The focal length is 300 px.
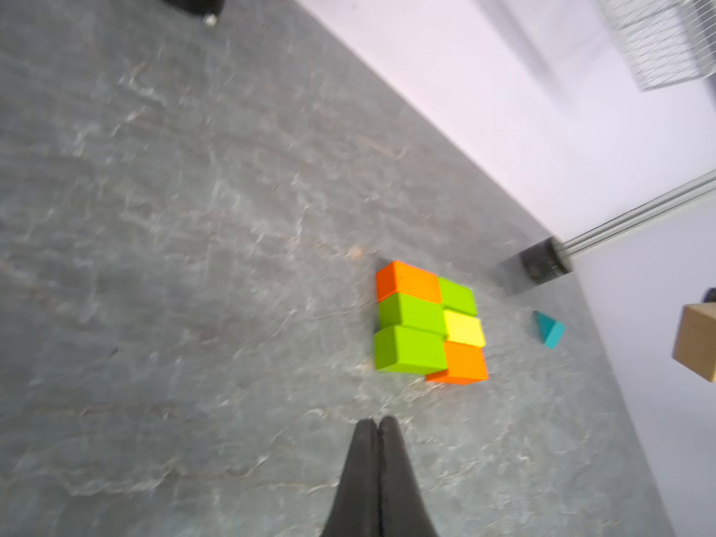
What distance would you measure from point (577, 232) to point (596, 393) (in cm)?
44.2

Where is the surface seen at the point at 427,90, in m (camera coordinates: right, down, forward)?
(0.127, -0.305, 0.542)

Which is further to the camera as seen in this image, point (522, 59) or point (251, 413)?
point (522, 59)

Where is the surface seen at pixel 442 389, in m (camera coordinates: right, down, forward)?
(0.084, 0.110, 0.294)

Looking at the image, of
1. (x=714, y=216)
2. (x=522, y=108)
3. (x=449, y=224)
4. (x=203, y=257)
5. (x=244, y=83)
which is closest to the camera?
(x=203, y=257)

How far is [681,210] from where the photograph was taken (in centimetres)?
66.4

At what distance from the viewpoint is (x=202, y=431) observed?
6.71 inches

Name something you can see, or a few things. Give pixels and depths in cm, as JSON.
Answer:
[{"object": "teal triangle", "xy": [549, 330], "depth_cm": 47.6}]

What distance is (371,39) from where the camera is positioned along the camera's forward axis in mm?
489

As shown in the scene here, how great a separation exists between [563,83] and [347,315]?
57.6 cm

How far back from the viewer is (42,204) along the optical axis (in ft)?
0.56

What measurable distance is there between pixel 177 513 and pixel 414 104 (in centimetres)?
59.7

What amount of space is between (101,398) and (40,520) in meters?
0.04

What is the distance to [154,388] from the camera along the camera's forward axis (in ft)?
0.55

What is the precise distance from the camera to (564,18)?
454 millimetres

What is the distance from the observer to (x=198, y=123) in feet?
0.82

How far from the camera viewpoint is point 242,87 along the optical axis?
298 mm

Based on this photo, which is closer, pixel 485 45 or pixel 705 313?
pixel 705 313
